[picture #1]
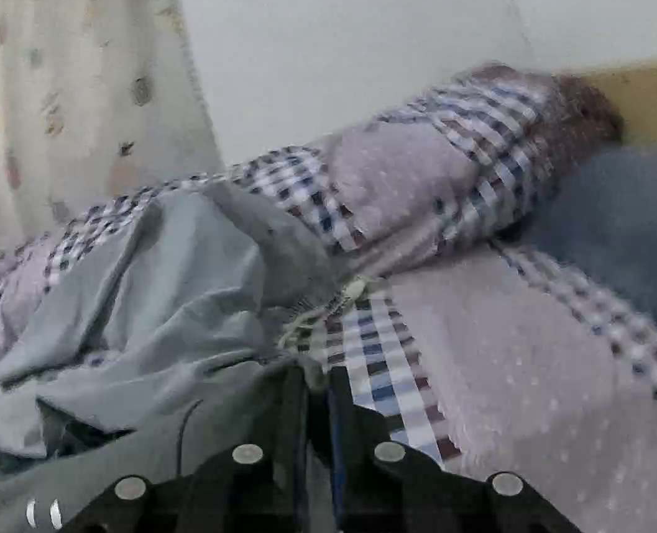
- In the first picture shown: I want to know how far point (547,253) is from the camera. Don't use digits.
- sixty-six centimetres
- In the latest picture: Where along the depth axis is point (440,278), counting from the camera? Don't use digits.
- sixty-four centimetres
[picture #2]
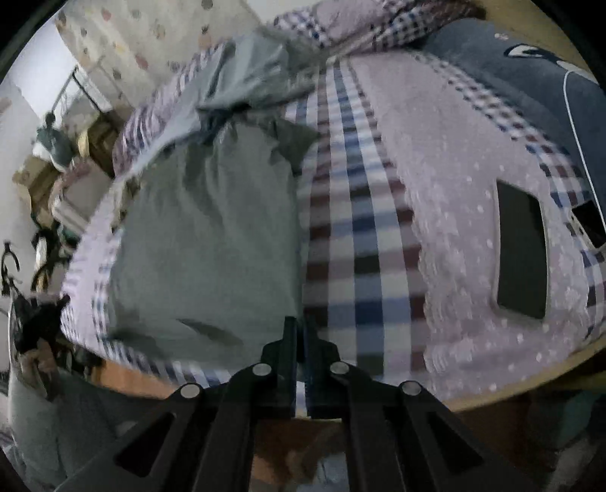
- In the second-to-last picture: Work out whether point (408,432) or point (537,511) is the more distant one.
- point (408,432)
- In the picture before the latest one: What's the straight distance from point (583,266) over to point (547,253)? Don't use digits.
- eleven centimetres
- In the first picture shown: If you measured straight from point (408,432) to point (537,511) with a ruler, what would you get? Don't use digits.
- twenty-nine centimetres
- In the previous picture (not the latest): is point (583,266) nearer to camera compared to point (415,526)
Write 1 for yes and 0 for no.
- 0
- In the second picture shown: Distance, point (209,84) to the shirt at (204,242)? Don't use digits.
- seventy-eight centimetres
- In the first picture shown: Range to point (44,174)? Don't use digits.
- one hundred two centimetres
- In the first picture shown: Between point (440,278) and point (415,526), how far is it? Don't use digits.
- sixty-one centimetres
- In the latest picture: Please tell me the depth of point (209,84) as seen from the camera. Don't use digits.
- sixty-six centimetres
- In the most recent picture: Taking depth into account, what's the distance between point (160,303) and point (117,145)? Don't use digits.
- one hundred eighteen centimetres
